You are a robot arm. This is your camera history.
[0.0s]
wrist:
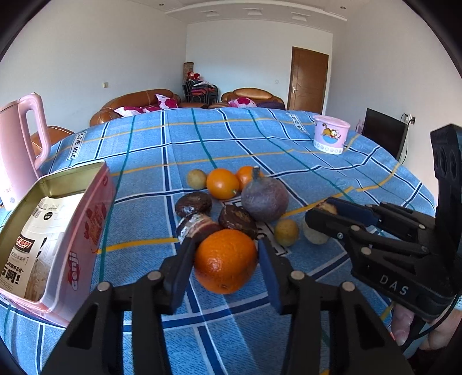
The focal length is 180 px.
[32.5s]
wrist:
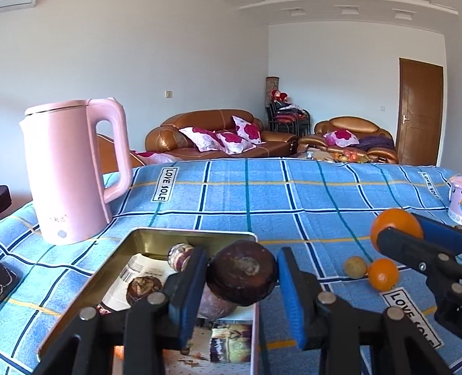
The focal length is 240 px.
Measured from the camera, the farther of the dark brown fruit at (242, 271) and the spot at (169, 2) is the spot at (169, 2).
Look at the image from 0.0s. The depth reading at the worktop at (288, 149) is 34.8 cm.
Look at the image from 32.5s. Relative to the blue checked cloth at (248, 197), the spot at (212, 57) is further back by 267.8 cm.
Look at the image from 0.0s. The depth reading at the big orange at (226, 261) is 9.9 cm.
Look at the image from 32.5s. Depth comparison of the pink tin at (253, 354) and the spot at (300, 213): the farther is the spot at (300, 213).
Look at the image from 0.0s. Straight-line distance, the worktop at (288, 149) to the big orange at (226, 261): 31.5 cm.
